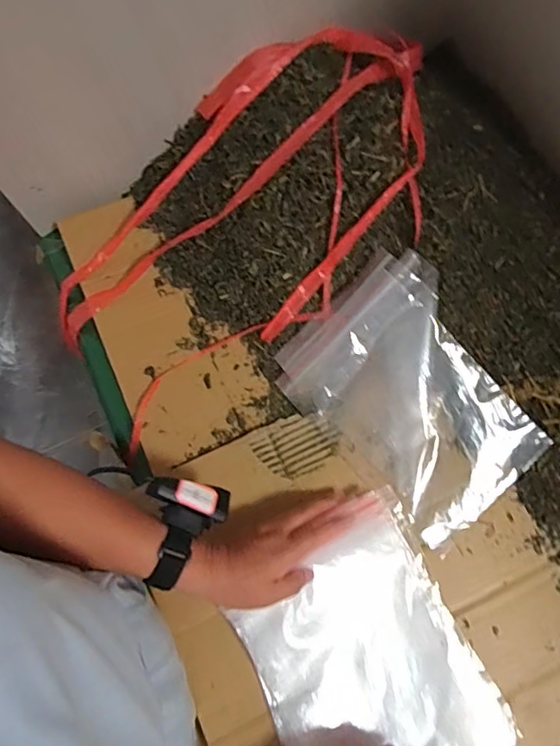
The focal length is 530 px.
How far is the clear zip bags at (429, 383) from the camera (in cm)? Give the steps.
Endpoints: (332, 304), (502, 495)
Physical size: about 26.1 cm
Size in pixels = sqrt((502 - 332)^2 + (495 - 304)^2) = 256 px
Distance from the camera = focal length * physical size / size in pixels = 530 * 26.1 / 256 = 54.0 cm
